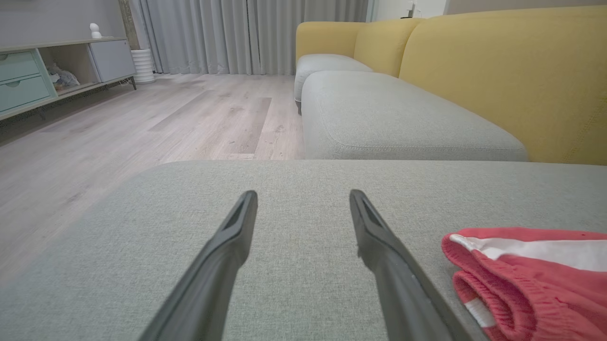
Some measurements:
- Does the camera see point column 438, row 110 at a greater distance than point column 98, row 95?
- no
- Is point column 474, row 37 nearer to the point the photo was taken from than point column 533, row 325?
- no
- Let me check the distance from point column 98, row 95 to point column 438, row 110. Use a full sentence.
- The straight-line distance between point column 98, row 95 and point column 438, row 110 is 114.9 inches.
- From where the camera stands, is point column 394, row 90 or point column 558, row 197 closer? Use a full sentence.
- Comparing how far point column 394, row 90 and point column 558, row 197 are from the camera, the nearer is point column 558, row 197.
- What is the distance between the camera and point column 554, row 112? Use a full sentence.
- Point column 554, row 112 lies at roughly 22.1 inches from the camera.
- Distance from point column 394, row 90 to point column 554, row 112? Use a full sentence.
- Measured in 3D, the distance from point column 554, row 112 to point column 394, row 90 is 20.2 inches.
